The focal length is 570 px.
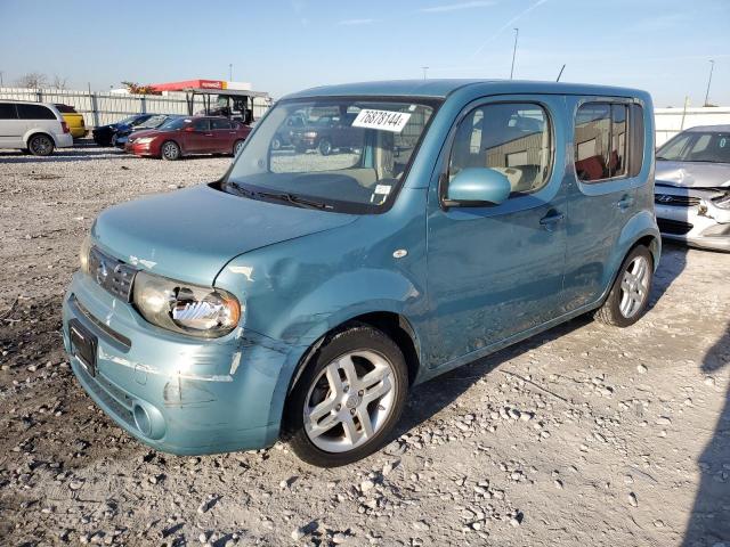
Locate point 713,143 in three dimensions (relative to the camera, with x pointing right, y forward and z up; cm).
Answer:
(511, 833, 192)

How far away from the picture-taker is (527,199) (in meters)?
3.40

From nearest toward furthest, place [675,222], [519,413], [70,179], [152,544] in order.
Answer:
[152,544]
[519,413]
[675,222]
[70,179]

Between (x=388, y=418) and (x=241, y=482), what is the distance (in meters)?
0.79

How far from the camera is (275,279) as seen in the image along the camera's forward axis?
237 cm

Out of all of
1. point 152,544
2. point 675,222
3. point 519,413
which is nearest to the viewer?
point 152,544

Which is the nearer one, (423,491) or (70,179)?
(423,491)

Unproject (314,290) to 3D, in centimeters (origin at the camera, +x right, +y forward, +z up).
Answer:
(-22, 247, -7)

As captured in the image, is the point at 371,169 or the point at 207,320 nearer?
the point at 207,320

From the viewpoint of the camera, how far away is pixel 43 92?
30.7 m

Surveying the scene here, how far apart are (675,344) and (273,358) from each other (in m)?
3.64

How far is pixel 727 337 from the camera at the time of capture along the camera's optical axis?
4.74 metres

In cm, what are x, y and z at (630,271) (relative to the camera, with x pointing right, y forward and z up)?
(223, 477, 1)

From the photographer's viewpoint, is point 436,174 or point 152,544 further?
point 436,174

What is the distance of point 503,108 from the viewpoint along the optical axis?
3.31 m

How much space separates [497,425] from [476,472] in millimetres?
497

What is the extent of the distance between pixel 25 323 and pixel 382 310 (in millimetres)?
3180

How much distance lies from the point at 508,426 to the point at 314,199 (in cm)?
171

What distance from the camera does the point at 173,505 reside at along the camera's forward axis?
2576 mm

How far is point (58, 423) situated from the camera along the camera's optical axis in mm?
3123

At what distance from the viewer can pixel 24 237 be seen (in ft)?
23.2

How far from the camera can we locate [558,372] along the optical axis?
4008 millimetres

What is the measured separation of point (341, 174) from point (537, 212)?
3.99ft
